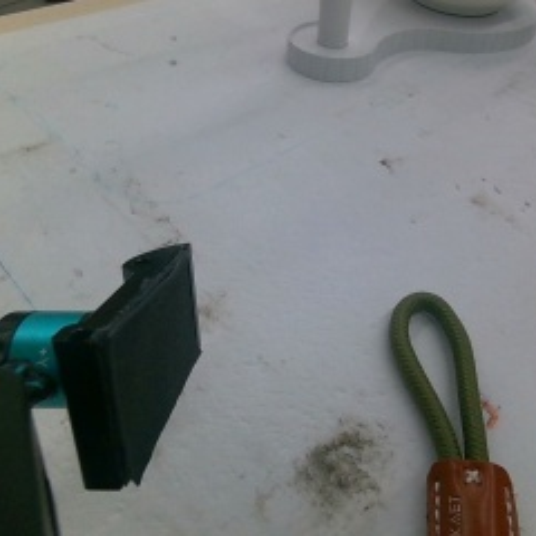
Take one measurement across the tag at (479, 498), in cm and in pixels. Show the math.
True span ~ 2.3 cm
Endpoints: (427, 498), (512, 498)
Span in pixels = 512 - 427 = 85 px
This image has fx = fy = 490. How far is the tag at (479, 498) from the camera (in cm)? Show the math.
Distance from the camera = focal length * true span / span in pixels = 490 * 2.3 / 85 = 13.3 cm
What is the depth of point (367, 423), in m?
0.157
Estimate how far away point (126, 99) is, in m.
0.272
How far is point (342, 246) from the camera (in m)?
0.209
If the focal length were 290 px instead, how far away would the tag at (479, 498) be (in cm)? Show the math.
Distance from the camera = focal length * true span / span in pixels = 290 * 2.3 / 85 = 7.8 cm
